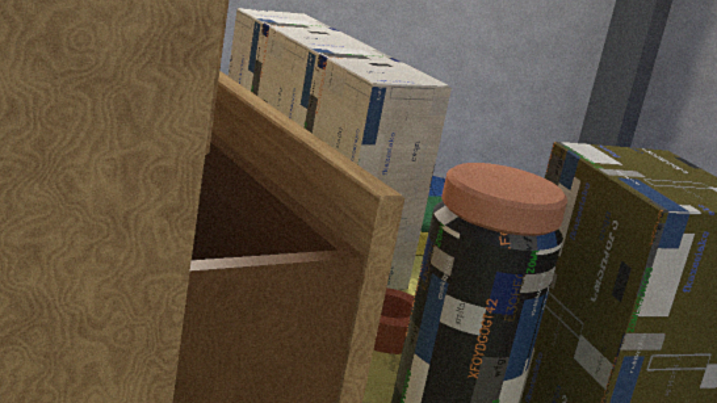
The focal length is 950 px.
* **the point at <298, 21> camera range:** 0.747 m
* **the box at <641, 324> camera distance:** 0.429 m
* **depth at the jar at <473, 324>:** 0.425 m
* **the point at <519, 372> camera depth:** 0.443 m
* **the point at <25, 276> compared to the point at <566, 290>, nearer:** the point at <25, 276>
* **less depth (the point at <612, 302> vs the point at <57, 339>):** the point at <57, 339>
